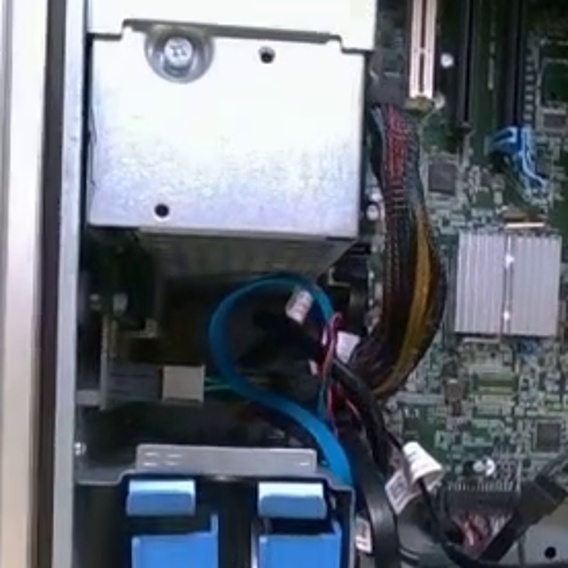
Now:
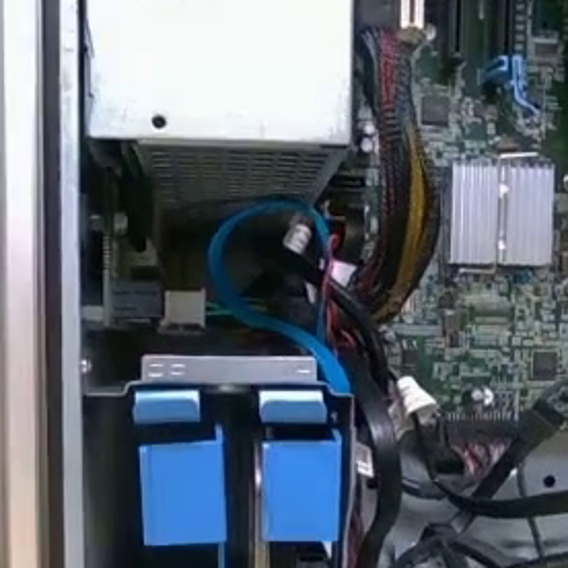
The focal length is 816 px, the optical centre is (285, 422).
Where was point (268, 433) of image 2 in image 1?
[266, 525]
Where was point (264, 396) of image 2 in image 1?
[263, 489]
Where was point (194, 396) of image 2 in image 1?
[190, 487]
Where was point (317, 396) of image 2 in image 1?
[317, 489]
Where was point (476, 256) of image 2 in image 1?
[481, 325]
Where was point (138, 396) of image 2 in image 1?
[132, 486]
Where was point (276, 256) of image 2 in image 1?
[278, 326]
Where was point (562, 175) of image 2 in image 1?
out of view
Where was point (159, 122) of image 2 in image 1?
[162, 211]
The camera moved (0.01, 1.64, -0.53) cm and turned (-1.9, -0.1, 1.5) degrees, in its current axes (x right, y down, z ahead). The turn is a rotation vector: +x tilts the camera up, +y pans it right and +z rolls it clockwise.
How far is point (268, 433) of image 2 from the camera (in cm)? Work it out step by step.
In image 1: (266, 525)
Lens distortion: small
Without the rotation = (266, 525) rotated by (1.9, 0.1, -1.5) degrees = (270, 498)
Parallax in y = 498 - 433 = 65 px
Pixels from centre = 498 - 422 = 76 px
Depth = (focal length * move down - pixels from centre * move ahead) / parallax = (816 * 1.64 - 76 * (-0.53)) / 65 = (1338.24 - (-40.28)) / 65 = 1378.52 / 65 = 21.2 cm
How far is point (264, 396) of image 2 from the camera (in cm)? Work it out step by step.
In image 1: (263, 489)
Lens distortion: small
Without the rotation = (263, 489) rotated by (1.9, 0.1, -1.5) degrees = (266, 462)
Parallax in y = 462 - 396 = 66 px
Pixels from centre = 462 - 422 = 40 px
Depth = (focal length * move down - pixels from centre * move ahead) / parallax = (816 * 1.64 - 40 * (-0.53)) / 66 = (1338.24 - (-21.2)) / 66 = 1359.44 / 66 = 20.6 cm
